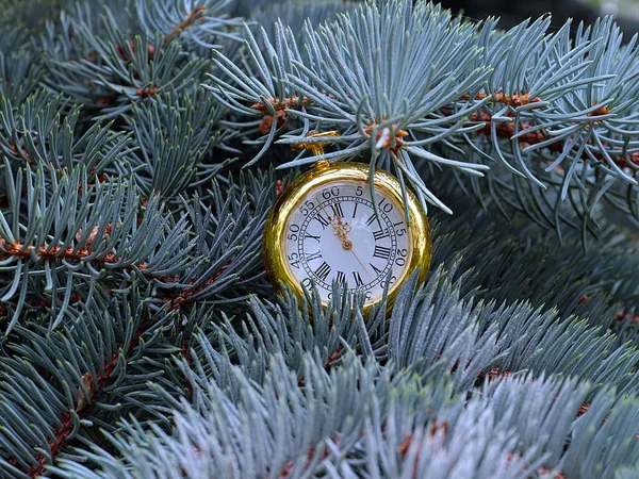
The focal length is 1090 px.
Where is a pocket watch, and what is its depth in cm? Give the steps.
Pixel: (346, 233)
Edge pixels: (265, 229), (429, 237)
Span in pixels = √((429 - 265)² + (237 - 229)²) = 164 px
True span ≈ 4.3 cm
Distance = focal length × true span / span in pixels = 1090 × 4.3 / 164 = 28.6 cm
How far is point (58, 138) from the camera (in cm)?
29.7
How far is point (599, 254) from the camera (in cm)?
35.5
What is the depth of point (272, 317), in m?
0.263
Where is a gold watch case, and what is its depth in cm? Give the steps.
Pixel: (321, 180)
Edge pixels: (267, 220), (429, 227)
Span in pixels = √((429 - 267)² + (227 - 220)²) = 162 px
True span ≈ 4.3 cm
Distance = focal length × true span / span in pixels = 1090 × 4.3 / 162 = 28.9 cm
